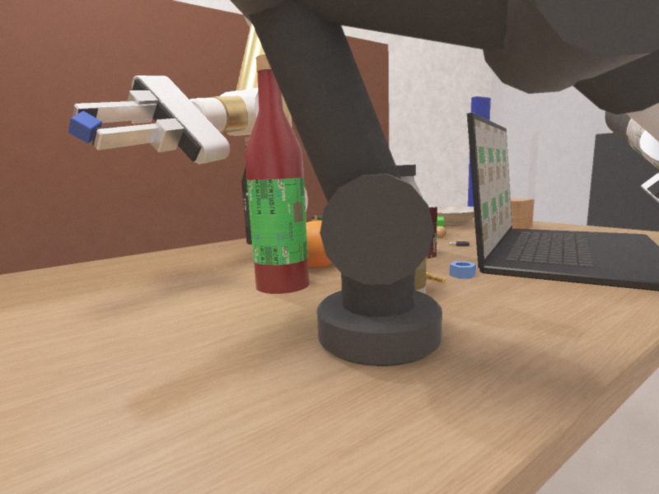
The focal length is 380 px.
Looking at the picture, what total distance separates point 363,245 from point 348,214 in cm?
2.8

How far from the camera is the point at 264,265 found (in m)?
0.507

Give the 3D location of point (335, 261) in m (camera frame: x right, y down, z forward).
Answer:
(0.005, 0.012, 0.310)

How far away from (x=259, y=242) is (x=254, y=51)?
0.335 m

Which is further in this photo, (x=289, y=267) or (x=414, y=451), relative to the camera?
(x=289, y=267)

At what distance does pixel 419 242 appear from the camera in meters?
0.297

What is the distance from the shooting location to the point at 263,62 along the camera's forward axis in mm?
474

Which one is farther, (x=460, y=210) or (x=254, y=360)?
(x=460, y=210)

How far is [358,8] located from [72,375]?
364 millimetres

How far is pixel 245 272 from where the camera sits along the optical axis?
627 millimetres

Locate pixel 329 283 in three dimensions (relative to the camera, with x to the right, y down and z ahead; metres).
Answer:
(-0.001, 0.052, 0.547)

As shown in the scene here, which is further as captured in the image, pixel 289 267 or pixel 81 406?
pixel 289 267

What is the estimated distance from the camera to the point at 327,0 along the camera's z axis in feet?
0.888

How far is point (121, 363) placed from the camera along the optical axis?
340mm

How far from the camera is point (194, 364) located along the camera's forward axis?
333 mm

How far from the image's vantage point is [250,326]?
40.9 cm

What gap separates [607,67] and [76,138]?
3.232ft

